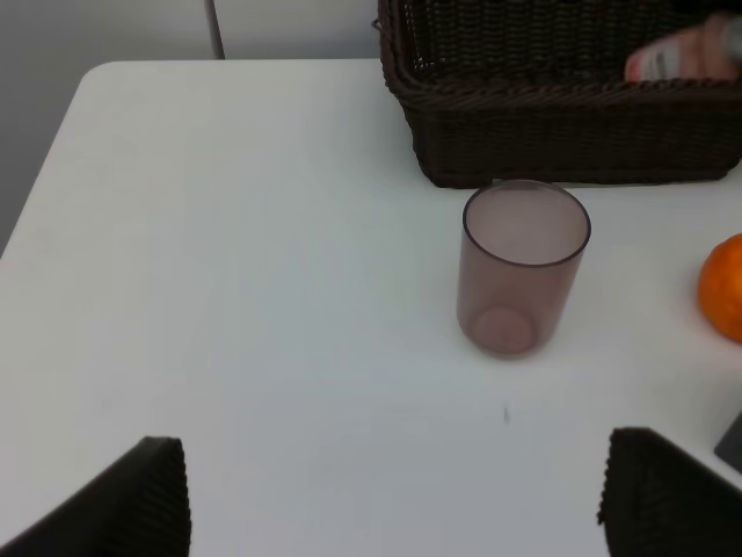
Question: What is the distance between the camera and the orange (centimeters)?
Answer: I'd say 43.3 cm.

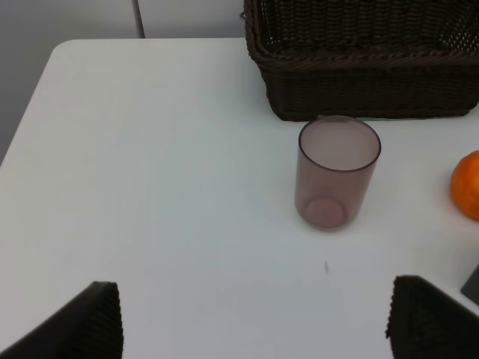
Question: What is the distance between the camera and the orange (centimeters)?
Answer: I'd say 43.4 cm.

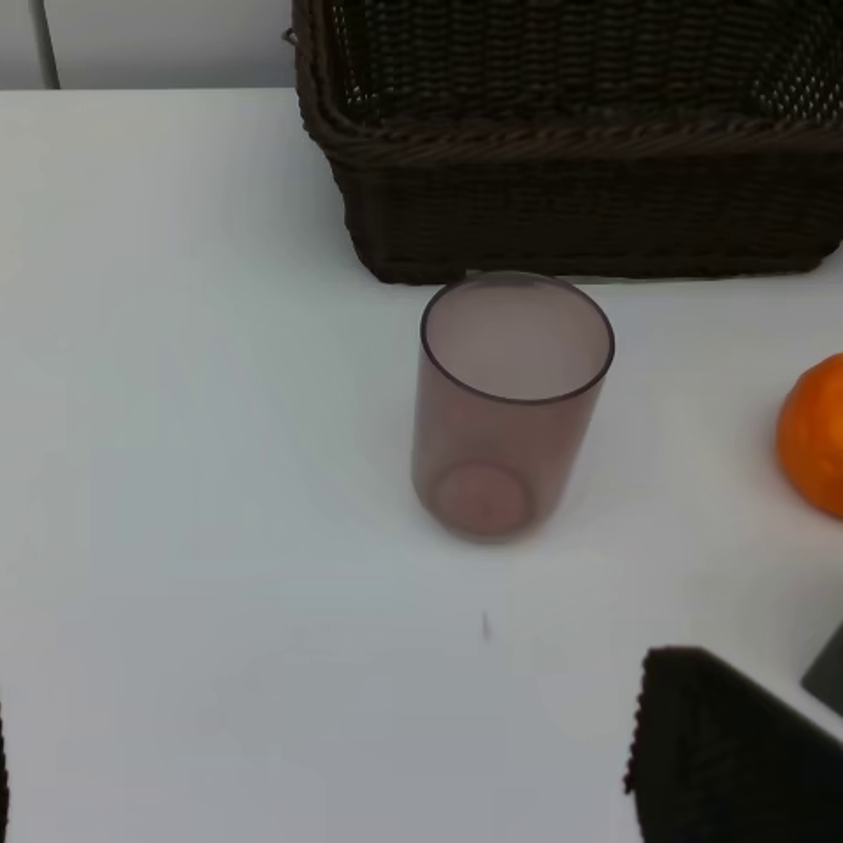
Question: What is the distance between the camera and the orange (centimeters)?
Answer: I'd say 43.4 cm.

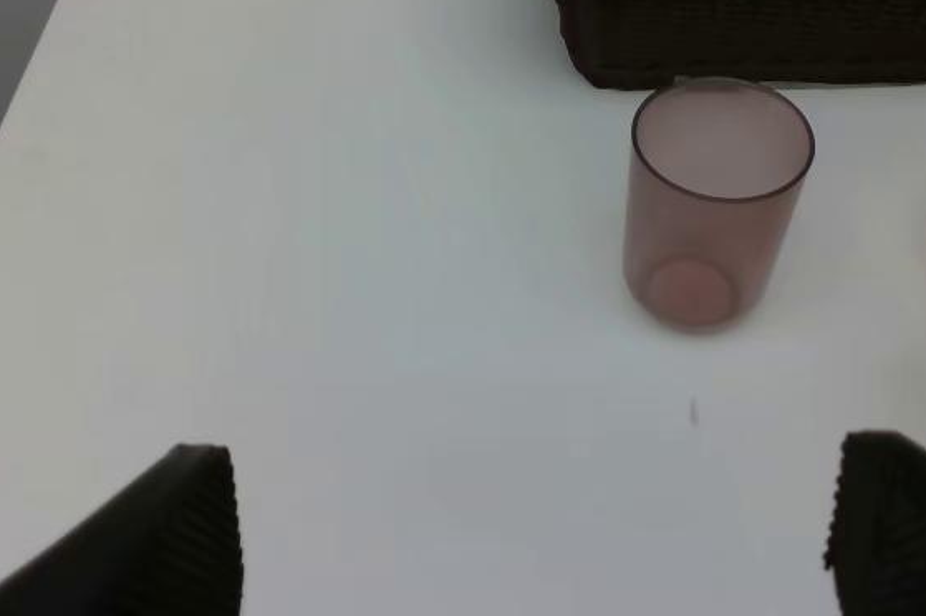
Question: What is the distance between the camera and the translucent pink cup (centimeters)?
Answer: I'd say 40.7 cm.

